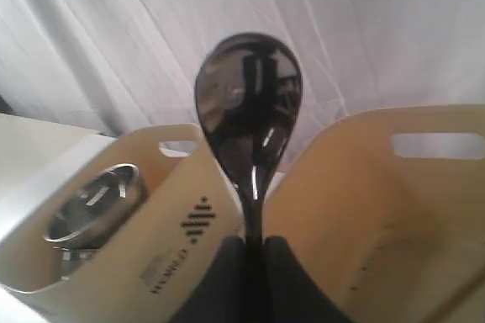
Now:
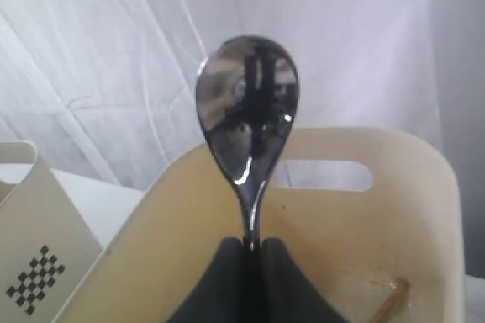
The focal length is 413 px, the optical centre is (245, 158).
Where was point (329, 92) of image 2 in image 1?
[435, 81]
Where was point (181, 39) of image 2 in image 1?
[308, 40]
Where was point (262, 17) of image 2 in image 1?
[380, 20]
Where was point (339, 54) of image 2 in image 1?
[445, 48]
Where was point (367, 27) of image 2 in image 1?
[471, 25]
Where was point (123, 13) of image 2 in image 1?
[262, 22]
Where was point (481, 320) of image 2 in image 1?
out of view
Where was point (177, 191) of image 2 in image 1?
[308, 154]
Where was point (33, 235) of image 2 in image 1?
[196, 188]
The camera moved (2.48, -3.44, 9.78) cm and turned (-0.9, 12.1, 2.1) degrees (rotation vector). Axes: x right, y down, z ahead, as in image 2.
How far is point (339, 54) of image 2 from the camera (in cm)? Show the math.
In image 1: (445, 48)
Lens distortion: small
Corrected for the turn = (445, 48) rotated by (0.9, -12.1, -2.1) degrees = (343, 44)
Shift in y = 44 - 54 = -10 px
Pixels from centre = 44 - 158 = -114 px
Depth = (focal length · move down - pixels from centre · move ahead) / shift = (413 · (-3.44) - (-114) · 9.78) / (-10) = (-1420.72 - (-1114.92)) / (-10) = -305.8 / (-10) = 30.6 cm
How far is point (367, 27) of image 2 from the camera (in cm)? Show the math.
In image 1: (471, 25)
Lens distortion: small
Corrected for the turn = (471, 25) rotated by (0.9, -12.1, -2.1) degrees = (364, 23)
Shift in y = 23 - 27 = -4 px, too small to triangulate
Depth by eye ≈ 28.8 cm
